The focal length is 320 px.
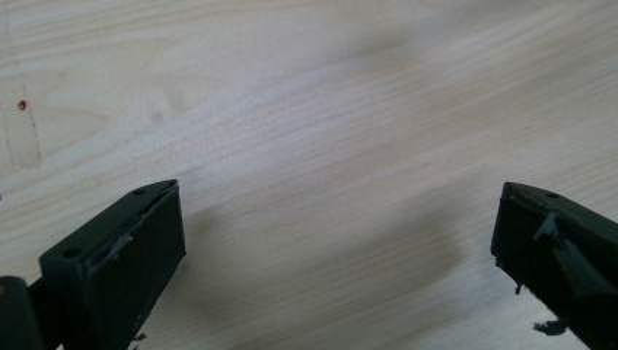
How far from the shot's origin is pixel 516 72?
4.79 inches

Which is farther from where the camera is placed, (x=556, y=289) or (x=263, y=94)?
(x=263, y=94)

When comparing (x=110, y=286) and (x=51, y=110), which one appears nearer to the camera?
(x=110, y=286)

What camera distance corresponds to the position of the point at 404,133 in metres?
0.11

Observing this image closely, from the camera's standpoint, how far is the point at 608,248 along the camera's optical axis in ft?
0.19

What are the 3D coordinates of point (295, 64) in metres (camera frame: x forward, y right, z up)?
(0.117, -0.005, 0.041)

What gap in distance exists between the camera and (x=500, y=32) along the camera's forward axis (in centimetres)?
12.5

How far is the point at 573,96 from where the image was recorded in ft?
0.40

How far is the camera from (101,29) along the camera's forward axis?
0.382ft

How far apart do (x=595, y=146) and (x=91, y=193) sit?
0.591ft

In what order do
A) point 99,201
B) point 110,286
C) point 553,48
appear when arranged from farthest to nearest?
1. point 553,48
2. point 99,201
3. point 110,286

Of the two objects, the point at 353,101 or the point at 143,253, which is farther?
the point at 353,101

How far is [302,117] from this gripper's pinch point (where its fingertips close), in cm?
3.0

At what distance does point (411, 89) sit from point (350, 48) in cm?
2.8

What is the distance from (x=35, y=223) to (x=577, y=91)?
0.20 metres

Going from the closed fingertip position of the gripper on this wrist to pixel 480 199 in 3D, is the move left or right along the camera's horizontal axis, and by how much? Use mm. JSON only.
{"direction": "right", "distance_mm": 50}

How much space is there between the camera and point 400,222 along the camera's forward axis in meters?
0.11

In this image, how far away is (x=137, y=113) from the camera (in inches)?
4.34

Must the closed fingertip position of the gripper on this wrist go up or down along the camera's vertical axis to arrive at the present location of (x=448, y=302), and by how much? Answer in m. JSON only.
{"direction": "down", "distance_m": 0.035}

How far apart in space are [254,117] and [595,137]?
0.418 ft

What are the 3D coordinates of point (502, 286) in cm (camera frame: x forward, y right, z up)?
(10.4, 6.5, -3.7)

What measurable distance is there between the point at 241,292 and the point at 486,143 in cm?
10.0

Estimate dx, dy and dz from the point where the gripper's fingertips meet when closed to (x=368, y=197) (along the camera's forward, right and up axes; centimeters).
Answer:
(-0.4, 1.0, -0.1)

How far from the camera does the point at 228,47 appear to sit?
118 millimetres

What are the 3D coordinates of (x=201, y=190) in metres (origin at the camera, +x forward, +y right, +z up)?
(0.106, -0.035, -0.005)

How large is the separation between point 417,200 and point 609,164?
0.07 m

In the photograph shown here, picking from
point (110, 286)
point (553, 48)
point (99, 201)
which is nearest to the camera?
point (110, 286)
